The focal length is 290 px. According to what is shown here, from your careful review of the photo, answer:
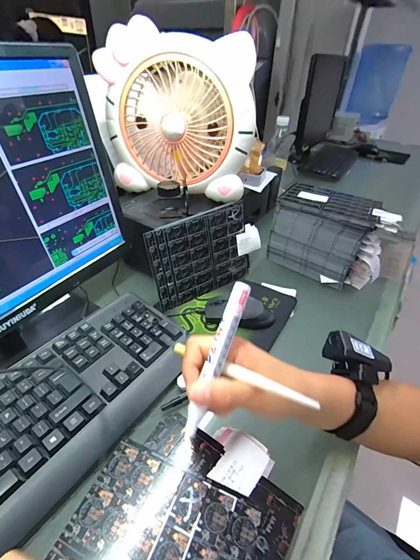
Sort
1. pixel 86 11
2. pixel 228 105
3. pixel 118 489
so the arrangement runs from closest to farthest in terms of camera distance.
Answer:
1. pixel 118 489
2. pixel 228 105
3. pixel 86 11

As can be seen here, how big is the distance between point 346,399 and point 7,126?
1.524 ft

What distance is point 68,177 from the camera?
400 mm

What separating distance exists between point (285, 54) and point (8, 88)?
5.466 ft

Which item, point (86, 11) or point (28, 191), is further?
point (86, 11)

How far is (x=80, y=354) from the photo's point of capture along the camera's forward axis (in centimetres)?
38.0

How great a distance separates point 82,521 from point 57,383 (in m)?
0.157

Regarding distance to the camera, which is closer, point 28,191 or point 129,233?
point 28,191

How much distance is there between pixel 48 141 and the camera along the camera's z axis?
0.367 metres

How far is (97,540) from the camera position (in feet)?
0.736

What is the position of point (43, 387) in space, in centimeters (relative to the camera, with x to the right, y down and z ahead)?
(-19.8, 12.8, 34.2)

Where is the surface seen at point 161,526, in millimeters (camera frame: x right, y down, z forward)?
(-39, 197, 231)

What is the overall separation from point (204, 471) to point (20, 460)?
7.27 inches

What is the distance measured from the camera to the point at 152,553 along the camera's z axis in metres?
0.218

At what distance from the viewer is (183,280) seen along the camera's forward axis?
50.4 cm

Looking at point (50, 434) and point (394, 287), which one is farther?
point (394, 287)

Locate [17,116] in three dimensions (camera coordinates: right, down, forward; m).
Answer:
(-0.221, -0.187, 0.331)

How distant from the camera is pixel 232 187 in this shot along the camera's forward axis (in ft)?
1.734

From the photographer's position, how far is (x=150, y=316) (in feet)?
1.495

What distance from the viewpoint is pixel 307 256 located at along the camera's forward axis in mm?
588

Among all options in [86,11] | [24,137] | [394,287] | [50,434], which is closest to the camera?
[50,434]

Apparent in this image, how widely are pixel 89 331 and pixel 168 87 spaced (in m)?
0.455

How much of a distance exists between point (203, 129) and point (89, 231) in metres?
0.258
